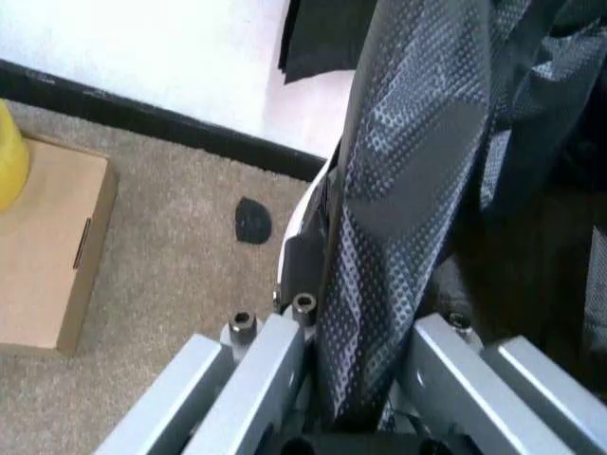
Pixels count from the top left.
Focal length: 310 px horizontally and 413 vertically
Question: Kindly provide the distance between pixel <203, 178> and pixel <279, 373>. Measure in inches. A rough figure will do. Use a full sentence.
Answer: The 3D distance between pixel <203, 178> and pixel <279, 373> comes to 18 inches.

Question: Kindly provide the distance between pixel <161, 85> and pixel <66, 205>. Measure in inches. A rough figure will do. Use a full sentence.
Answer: The 3D distance between pixel <161, 85> and pixel <66, 205> comes to 6 inches.

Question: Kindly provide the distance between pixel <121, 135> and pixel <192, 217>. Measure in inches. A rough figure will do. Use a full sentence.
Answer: The 3D distance between pixel <121, 135> and pixel <192, 217> comes to 6 inches.

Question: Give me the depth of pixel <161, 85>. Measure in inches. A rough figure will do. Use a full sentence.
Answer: Looking through the camera, pixel <161, 85> is about 16 inches away.

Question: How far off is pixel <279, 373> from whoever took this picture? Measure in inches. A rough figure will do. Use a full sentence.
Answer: The distance from the camera to pixel <279, 373> comes out to 3 inches.

